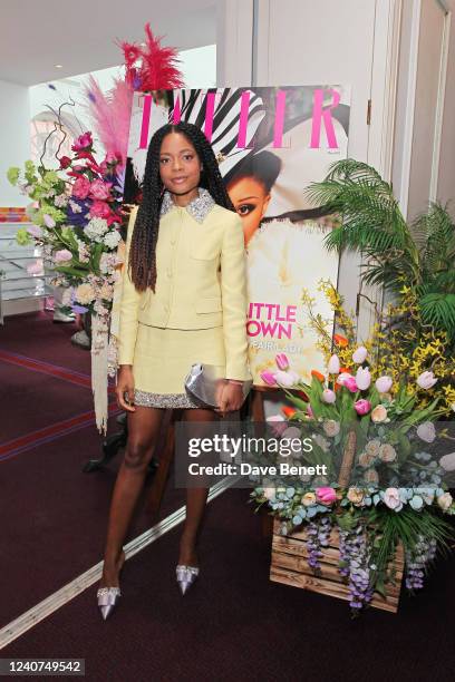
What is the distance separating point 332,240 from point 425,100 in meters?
1.15

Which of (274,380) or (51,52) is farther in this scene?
(51,52)

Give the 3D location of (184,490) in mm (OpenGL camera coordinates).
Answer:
(-206, -720, -2898)

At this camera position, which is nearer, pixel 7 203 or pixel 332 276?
pixel 332 276

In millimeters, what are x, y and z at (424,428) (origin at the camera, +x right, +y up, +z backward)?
(625, -278, -1918)

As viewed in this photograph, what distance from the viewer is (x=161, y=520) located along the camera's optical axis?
2578 mm

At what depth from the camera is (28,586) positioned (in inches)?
82.6

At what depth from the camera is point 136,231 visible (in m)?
1.89

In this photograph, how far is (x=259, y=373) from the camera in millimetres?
2352

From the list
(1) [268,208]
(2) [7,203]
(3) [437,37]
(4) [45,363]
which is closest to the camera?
(1) [268,208]

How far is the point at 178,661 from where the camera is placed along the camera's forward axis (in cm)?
178

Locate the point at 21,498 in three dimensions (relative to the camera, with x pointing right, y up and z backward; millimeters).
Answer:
(-934, -716, -2740)

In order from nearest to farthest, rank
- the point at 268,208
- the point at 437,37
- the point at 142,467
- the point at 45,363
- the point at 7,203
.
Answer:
the point at 142,467, the point at 268,208, the point at 437,37, the point at 45,363, the point at 7,203

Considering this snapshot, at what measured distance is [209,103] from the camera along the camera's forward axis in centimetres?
227

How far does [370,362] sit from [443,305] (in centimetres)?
33

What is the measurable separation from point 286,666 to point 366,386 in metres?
0.87

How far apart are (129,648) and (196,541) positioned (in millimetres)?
422

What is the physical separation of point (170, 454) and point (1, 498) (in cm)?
84

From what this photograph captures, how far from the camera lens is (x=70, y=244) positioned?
2.57 m

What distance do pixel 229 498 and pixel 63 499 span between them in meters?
0.76

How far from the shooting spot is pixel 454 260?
2.41 metres

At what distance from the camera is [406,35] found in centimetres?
245

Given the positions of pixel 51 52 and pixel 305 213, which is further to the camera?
pixel 51 52
